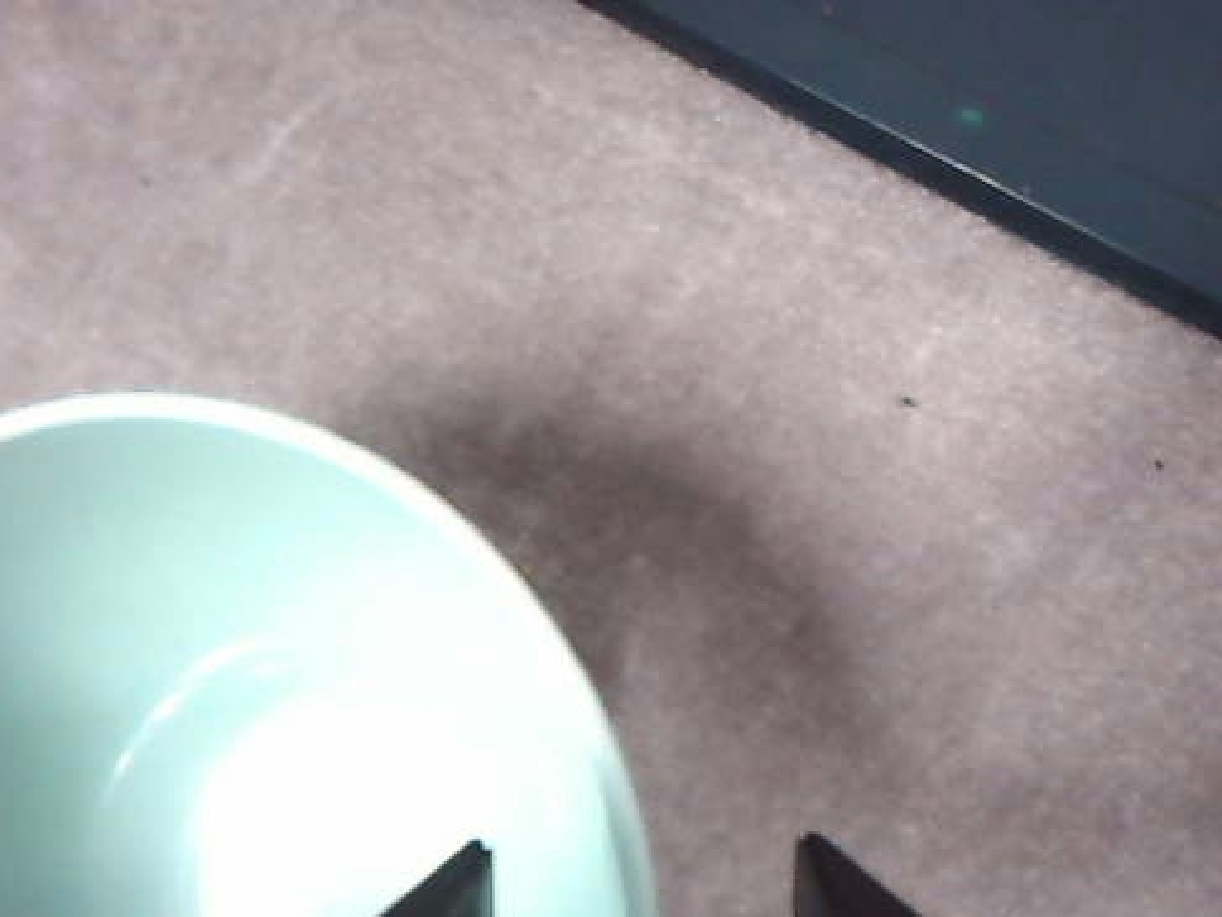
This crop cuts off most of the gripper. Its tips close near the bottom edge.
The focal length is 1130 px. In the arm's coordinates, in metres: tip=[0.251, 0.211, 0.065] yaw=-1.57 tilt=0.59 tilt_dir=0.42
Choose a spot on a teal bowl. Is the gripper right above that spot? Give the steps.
Teal bowl: pixel (177, 680)
Going straight down, the gripper lands at: (647, 876)
Offset right in the image: about -0.077 m
Offset up in the image: about 0.025 m
Image right, in the arm's axes = (cos(yaw), sin(yaw)) = (cos(-1.57), sin(-1.57)) = (0.001, -1.000)
Image up, in the arm's axes = (-sin(yaw), cos(yaw)) = (1.000, 0.001)
Move = offset right * image right + offset up * image up = -0.077 * (0.001, -1.000) + 0.025 * (1.000, 0.001) = (0.025, 0.077) m
Goal = tip + move = (0.251, 0.211) + (0.025, 0.077) = (0.276, 0.288) m
Length of the move = sqrt(0.025^2 + 0.077^2) = 0.081 m
Lined up (within 0.02 m)? 0.081 >= 0.02, so no
